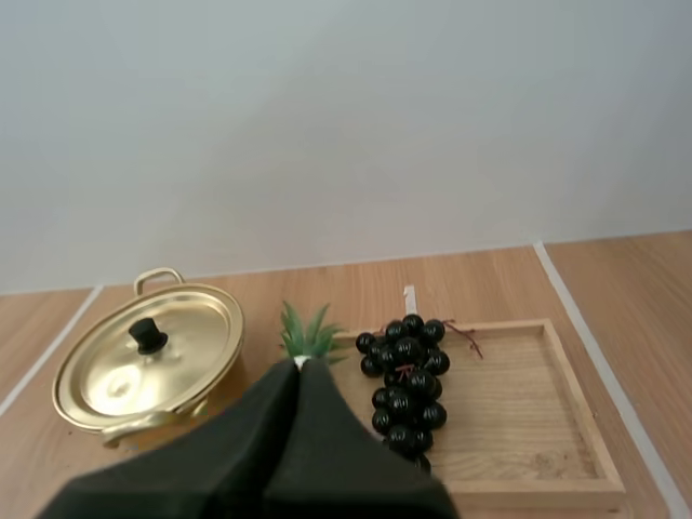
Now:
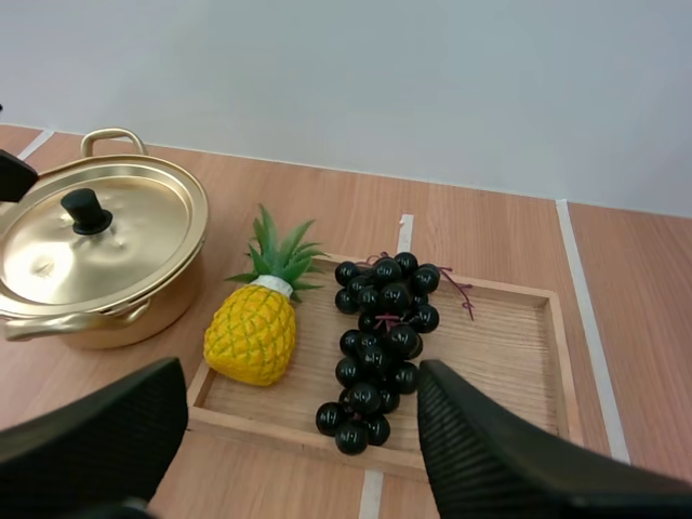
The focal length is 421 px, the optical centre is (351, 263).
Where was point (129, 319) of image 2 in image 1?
[194, 414]
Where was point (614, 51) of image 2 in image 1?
[531, 122]
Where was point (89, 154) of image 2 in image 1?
[140, 293]
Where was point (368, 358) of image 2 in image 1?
[396, 403]
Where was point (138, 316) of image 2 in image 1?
[200, 411]
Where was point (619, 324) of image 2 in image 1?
[614, 335]
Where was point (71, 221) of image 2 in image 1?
[136, 346]
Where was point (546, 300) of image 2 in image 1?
[542, 327]
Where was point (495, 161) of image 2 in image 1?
[470, 225]
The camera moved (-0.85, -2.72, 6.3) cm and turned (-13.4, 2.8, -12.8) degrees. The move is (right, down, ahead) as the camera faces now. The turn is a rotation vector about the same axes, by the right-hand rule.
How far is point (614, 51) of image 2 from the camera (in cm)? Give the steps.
In image 1: (531, 122)
Lens distortion: small
Corrected for the turn = (531, 122) rotated by (13.4, -2.8, 12.8) degrees = (564, 54)
Parallax in x = 564 - 614 = -50 px
Pixels from centre = 564 - 351 = 213 px
Depth = (focal length * move right - pixels from centre * move ahead) / parallax = (421 * (-0.85) - 213 * 6.3) / (-50) = (-357.85 - 1341.9) / (-50) = -1699.75 / (-50) = 34.0 cm
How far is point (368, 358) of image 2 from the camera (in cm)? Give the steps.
In image 1: (396, 403)
Lens distortion: small
Corrected for the turn = (396, 403) rotated by (13.4, -2.8, 12.8) degrees = (354, 304)
Parallax in y = 304 - 358 = -54 px
Pixels from centre = 304 - 263 = 41 px
Depth = (focal length * move down - pixels from centre * move ahead) / parallax = (421 * (-2.72) - 41 * 6.3) / (-54) = (-1145.12 - 258.3) / (-54) = -1403.42 / (-54) = 26.0 cm
